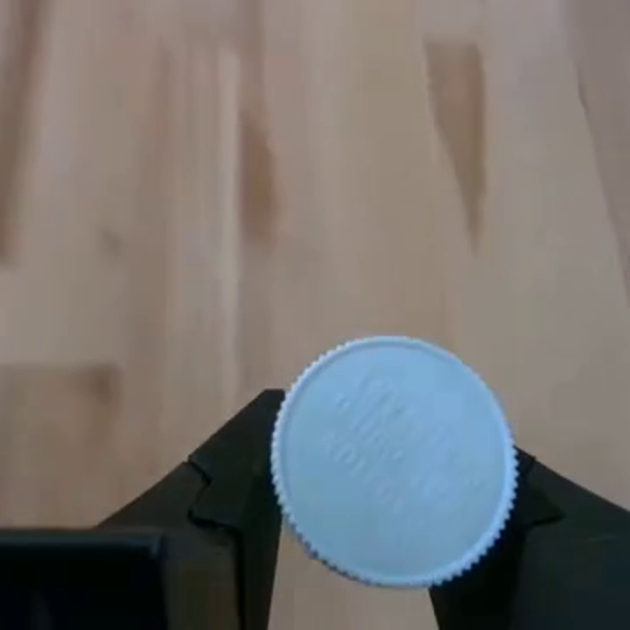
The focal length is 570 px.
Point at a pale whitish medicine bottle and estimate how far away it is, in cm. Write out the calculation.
Location: (394, 459)
Edges: (394, 336), (394, 587)
Size in pixels = 587 - 336 = 251 px
Real size ≈ 3.0 cm
Depth = focal length * real size / size in pixels = 570 * 3.0 / 251 = 6.8 cm
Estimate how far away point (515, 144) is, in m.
0.28
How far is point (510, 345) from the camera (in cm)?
24.4
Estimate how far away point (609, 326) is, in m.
0.26
